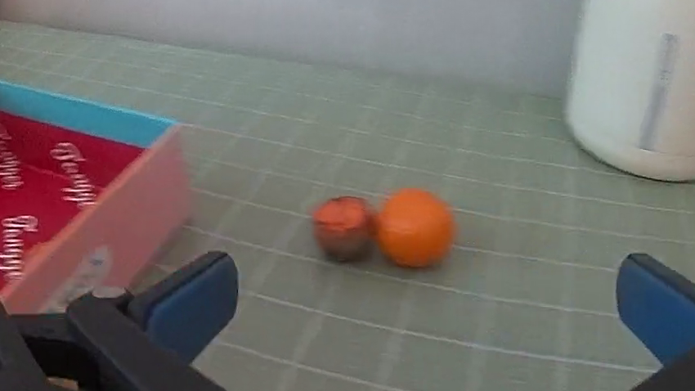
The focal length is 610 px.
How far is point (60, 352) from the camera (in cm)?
7.4
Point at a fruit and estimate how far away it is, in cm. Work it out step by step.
Position in the image: (413, 230)
Edge pixels: (415, 189), (415, 267)
Size in pixels = 267 - 189 = 78 px
True size ≈ 3.8 cm
Depth = focal length × true size / size in pixels = 610 × 3.8 / 78 = 29.7 cm
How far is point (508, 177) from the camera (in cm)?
38.4
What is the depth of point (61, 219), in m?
0.295
